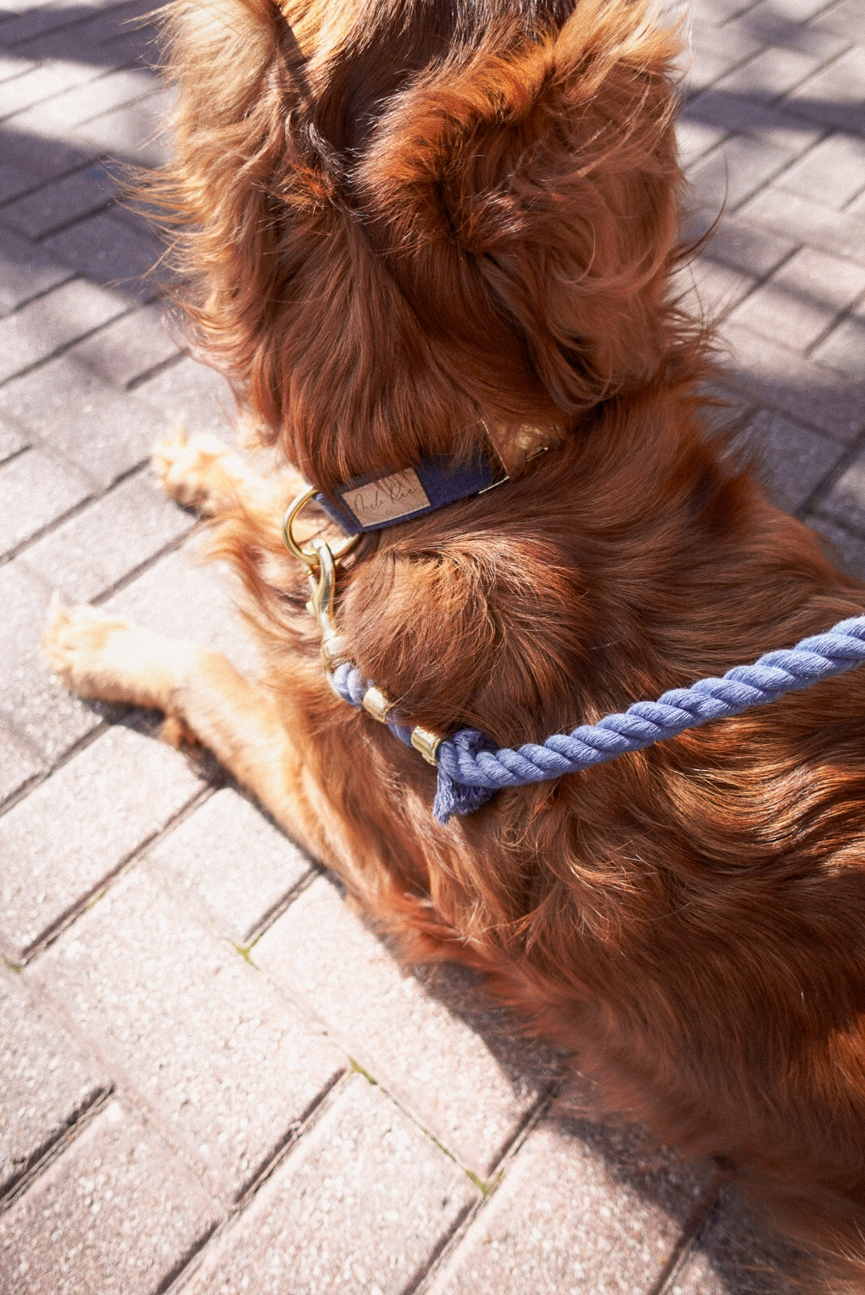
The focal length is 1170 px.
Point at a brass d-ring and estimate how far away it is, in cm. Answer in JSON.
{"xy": [293, 542], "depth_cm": 58.4}
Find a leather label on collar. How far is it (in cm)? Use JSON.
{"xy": [386, 498], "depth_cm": 53.1}
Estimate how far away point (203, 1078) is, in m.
0.664
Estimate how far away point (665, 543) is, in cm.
52.9
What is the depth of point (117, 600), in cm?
85.2
